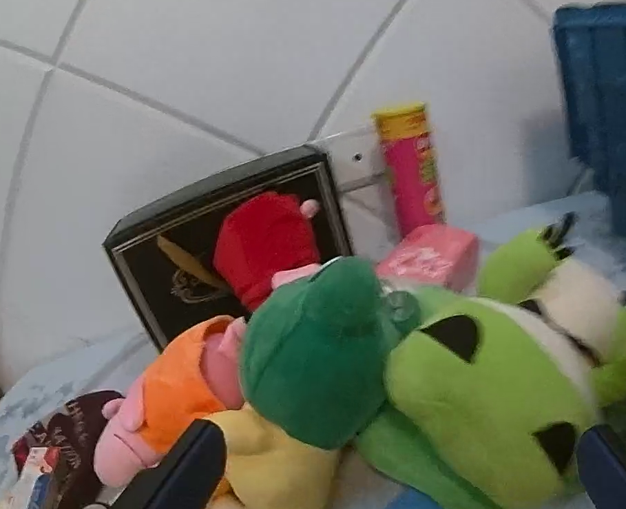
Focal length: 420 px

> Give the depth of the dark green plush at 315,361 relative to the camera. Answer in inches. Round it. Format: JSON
{"result_in": 9}
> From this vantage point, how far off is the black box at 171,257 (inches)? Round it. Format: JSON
{"result_in": 18}
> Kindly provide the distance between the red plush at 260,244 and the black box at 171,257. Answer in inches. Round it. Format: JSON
{"result_in": 5}
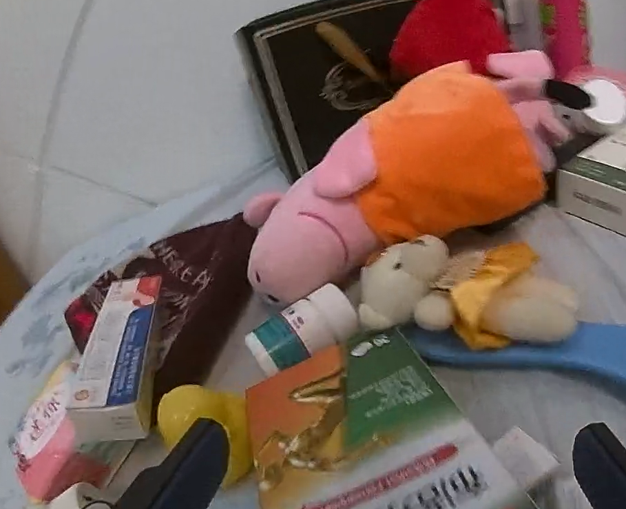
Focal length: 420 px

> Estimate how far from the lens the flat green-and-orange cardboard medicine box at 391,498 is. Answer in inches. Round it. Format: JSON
{"result_in": 5}
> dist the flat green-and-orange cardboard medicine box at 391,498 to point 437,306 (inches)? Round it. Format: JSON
{"result_in": 3}
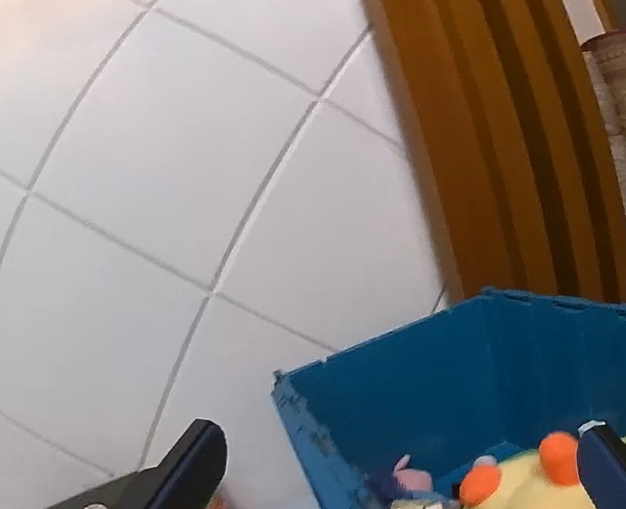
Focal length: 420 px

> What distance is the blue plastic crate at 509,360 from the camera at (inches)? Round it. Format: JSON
{"result_in": 26}
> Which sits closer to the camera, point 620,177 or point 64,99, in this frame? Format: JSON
{"result": "point 64,99"}
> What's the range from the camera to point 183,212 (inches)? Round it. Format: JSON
{"result_in": 29}
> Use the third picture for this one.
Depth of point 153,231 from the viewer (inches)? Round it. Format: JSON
{"result_in": 29}
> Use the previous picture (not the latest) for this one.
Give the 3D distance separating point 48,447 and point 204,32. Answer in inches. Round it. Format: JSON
{"result_in": 19}
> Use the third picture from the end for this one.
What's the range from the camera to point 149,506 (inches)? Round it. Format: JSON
{"result_in": 3}
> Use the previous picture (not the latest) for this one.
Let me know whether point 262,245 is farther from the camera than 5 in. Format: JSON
{"result": true}
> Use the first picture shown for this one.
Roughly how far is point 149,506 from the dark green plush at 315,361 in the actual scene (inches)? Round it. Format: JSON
{"result_in": 6}
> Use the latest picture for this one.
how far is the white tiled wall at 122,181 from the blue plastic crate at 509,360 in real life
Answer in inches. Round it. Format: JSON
{"result_in": 30}
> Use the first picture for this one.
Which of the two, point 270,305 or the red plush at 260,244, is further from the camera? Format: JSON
{"result": "red plush at 260,244"}
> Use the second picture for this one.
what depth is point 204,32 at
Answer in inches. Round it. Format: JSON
{"result_in": 19}
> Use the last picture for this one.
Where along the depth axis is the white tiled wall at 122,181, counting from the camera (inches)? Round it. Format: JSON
{"result_in": 28}
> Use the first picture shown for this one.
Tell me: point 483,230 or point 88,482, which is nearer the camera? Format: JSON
{"result": "point 88,482"}
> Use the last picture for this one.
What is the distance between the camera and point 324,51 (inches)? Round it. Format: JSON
{"result_in": 32}
